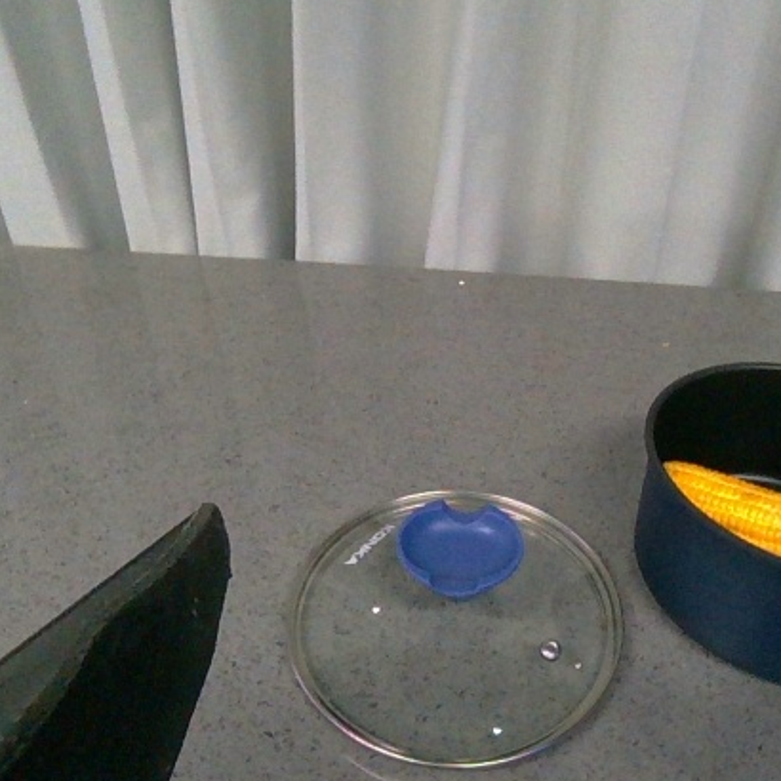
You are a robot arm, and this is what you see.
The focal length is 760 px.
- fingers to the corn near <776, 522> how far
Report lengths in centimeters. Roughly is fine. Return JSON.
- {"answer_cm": 30}
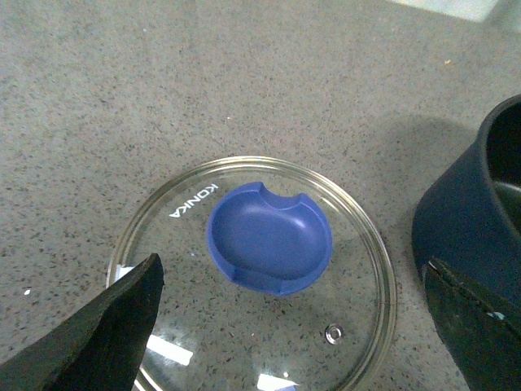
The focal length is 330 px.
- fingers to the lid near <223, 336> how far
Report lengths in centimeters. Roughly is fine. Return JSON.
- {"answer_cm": 9}
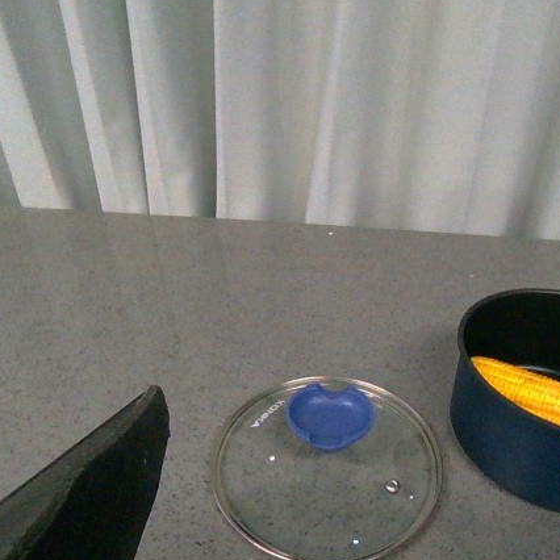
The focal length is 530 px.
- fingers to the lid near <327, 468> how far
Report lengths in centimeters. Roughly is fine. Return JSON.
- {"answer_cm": 30}
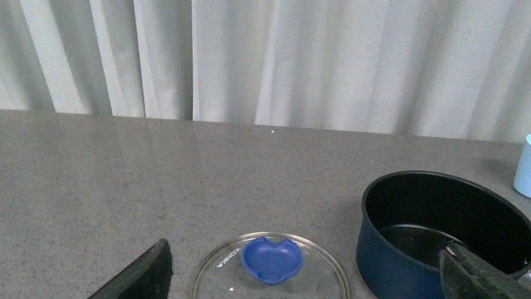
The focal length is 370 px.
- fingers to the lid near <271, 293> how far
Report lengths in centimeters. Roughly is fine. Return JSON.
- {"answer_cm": 30}
